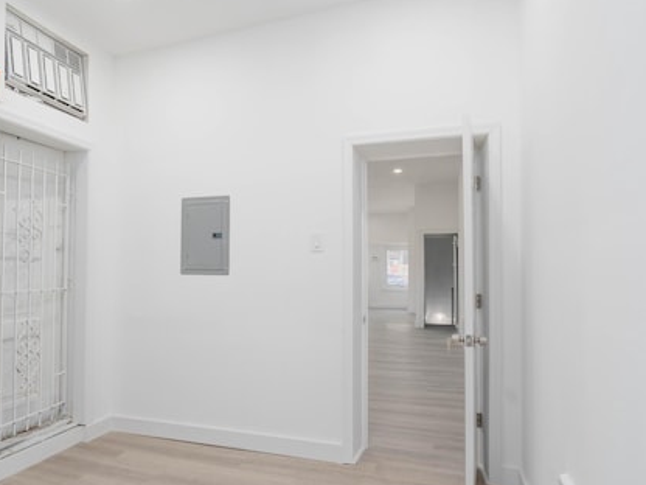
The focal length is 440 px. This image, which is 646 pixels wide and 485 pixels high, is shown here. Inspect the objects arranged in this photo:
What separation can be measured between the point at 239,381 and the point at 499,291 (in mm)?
1844

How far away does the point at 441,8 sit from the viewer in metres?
2.96

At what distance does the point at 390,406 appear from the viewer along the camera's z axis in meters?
4.28

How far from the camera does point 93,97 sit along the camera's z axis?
331cm

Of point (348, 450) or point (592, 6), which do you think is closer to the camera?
point (592, 6)

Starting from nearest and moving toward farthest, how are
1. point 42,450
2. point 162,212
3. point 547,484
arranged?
point 547,484
point 42,450
point 162,212

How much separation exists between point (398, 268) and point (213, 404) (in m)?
12.5

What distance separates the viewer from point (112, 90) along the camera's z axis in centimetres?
353

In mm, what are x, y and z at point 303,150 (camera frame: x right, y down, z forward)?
(-155, -648, 3135)

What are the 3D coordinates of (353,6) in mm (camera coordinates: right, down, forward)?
(184, -1601, 3114)

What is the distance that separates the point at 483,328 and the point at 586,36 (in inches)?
70.5

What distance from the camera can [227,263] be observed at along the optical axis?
10.6ft

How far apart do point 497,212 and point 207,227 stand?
77.8 inches

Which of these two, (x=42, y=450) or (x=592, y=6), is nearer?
(x=592, y=6)

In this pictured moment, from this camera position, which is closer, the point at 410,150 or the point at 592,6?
the point at 592,6

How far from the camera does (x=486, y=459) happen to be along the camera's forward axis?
2805 millimetres

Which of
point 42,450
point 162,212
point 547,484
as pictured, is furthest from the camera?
point 162,212

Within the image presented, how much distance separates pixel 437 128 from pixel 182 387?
8.52 feet

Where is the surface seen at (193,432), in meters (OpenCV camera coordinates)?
(-0.99, 1.45, 3.18)

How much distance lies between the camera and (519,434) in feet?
8.90

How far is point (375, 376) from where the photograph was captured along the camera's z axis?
5.48 metres

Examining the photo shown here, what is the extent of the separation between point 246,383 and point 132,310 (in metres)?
1.14

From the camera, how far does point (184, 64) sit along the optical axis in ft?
11.2
